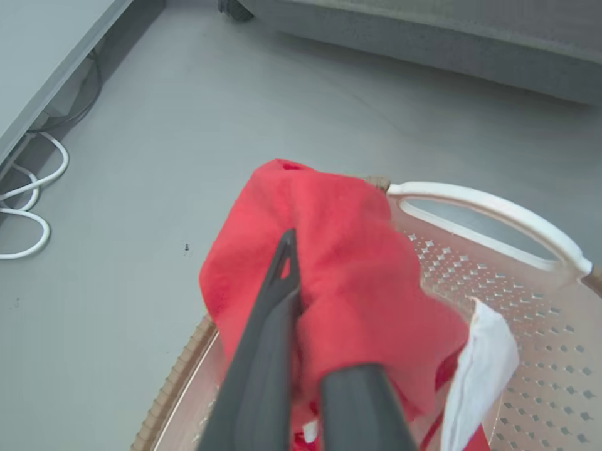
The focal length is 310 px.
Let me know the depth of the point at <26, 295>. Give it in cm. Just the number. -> 42.6
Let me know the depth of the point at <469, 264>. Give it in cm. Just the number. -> 22.0
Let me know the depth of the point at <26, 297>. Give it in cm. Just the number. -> 42.5
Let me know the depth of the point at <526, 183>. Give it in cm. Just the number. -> 32.7
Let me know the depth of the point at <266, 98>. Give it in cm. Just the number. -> 44.9
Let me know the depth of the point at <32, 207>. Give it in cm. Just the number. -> 47.4
